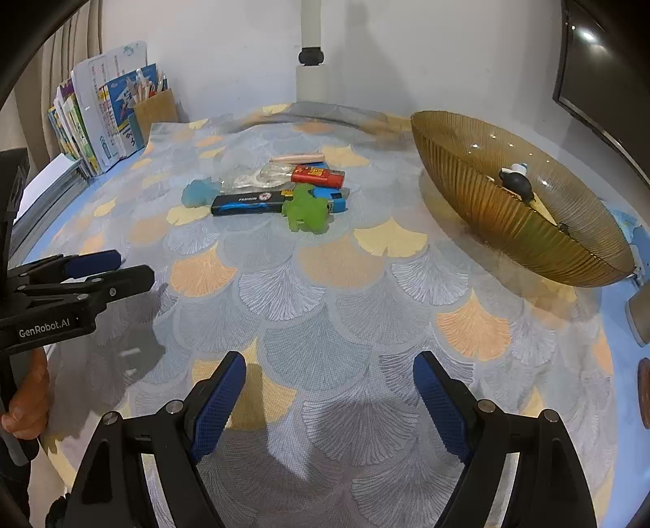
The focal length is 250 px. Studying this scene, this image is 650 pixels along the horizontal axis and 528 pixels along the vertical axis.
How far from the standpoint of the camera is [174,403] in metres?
0.069

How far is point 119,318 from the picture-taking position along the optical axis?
0.139 metres

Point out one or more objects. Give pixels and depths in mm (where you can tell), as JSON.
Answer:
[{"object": "pencil holder", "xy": [156, 109], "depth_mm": 346}, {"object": "dark monitor", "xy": [605, 77]}, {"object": "amber bowl", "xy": [508, 215], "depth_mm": 118}, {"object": "white wall", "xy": [227, 53]}]

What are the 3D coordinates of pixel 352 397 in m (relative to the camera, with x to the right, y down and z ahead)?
(0.013, 0.056, 0.114)

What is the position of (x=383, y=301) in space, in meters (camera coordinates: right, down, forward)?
(0.034, 0.010, 0.147)

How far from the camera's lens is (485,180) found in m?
0.117

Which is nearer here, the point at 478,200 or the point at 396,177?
the point at 478,200

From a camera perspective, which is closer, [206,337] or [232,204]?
[206,337]

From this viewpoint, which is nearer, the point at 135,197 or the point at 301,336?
the point at 301,336

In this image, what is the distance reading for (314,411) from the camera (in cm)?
11.0

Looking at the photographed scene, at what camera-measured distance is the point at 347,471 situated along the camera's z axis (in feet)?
0.301

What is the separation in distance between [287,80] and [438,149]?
13.96 inches

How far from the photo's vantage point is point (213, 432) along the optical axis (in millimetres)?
72

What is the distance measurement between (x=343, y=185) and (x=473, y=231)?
0.126 m

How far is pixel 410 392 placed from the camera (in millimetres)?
114

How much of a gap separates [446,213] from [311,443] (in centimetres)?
20.3

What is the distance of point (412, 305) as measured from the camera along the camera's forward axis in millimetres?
145

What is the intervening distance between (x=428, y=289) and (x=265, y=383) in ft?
0.368
